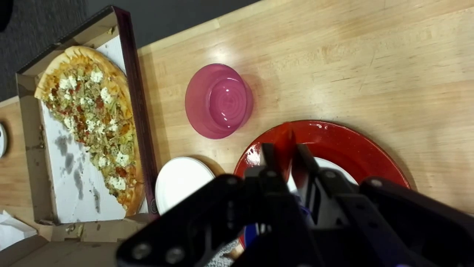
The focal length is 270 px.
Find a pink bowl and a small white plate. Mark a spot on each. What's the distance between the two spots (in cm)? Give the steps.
Pink bowl: pixel (219, 98), depth ~ 47.0 cm
Small white plate: pixel (185, 174), depth ~ 51.7 cm
Gap in the image plane ~ 15.5 cm
Depth gap = 51.7 - 47.0 = 4.7 cm
Distance = sqrt(gap in the image plane**2 + depth gap**2) = sqrt(15.5**2 + 4.7**2) = 16.2 cm
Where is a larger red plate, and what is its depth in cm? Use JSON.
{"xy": [336, 144], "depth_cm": 36.8}
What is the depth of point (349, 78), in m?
0.370
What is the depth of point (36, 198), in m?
0.758
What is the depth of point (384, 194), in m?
0.113
